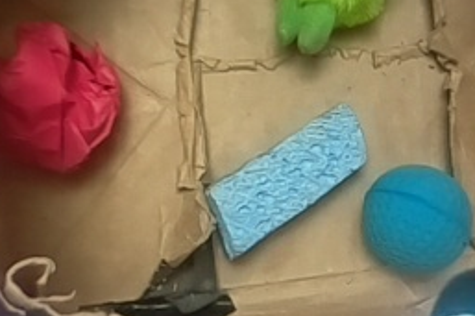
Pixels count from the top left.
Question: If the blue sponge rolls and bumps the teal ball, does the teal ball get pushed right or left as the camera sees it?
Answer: right

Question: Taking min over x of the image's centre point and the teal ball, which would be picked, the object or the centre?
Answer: the centre

